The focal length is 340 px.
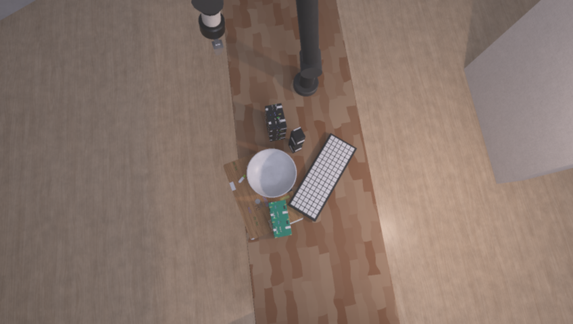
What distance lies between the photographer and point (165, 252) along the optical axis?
2.124 m

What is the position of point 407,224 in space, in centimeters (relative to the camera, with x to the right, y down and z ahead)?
(81.0, 42.0, 225.1)

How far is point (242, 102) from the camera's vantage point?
1.448m

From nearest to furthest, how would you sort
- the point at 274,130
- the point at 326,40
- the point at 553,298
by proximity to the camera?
the point at 274,130, the point at 326,40, the point at 553,298

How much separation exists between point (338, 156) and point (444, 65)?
5.537 ft

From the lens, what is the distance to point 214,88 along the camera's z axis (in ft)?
7.906

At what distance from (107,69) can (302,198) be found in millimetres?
1889

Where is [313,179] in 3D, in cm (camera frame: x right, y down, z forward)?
(10.9, 7.3, 136.9)

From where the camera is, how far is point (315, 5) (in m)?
0.954

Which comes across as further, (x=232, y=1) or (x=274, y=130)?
(x=232, y=1)

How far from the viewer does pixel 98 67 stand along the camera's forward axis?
7.872 ft

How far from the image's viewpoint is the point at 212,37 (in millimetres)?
1048

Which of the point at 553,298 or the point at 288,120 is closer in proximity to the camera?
the point at 288,120

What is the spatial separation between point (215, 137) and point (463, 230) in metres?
1.808

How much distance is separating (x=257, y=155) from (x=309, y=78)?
378 mm

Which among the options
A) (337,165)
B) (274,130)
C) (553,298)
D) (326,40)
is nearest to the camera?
(274,130)

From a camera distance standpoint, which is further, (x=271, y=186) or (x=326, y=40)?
(x=326, y=40)

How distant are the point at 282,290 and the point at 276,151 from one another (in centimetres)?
53.8

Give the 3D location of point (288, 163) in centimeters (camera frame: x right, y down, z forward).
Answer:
(1.0, 0.4, 135.9)

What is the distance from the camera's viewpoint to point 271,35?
5.036ft

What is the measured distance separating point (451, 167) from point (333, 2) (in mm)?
1453

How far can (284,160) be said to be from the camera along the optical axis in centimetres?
136.8

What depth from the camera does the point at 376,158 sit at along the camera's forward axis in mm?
2351
